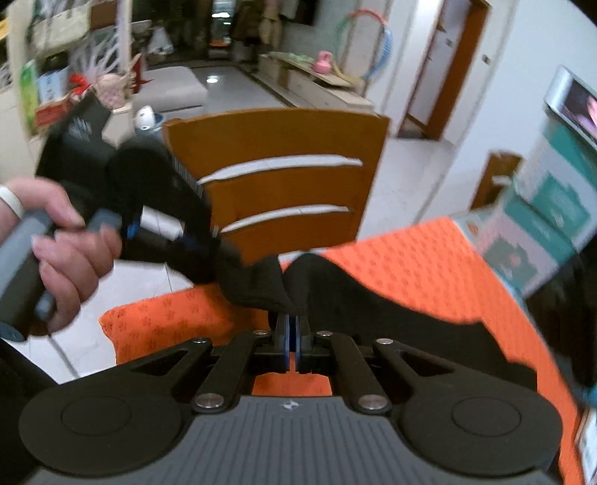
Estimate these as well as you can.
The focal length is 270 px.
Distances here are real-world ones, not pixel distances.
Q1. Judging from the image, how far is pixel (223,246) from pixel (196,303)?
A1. 0.09 m.

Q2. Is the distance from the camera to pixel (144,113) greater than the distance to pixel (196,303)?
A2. Yes.

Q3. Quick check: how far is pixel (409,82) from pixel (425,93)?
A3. 0.86 m.

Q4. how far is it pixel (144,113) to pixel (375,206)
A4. 1.69 m.

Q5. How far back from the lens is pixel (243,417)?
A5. 0.05 m.

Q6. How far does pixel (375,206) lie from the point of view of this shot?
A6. 1.81 m.

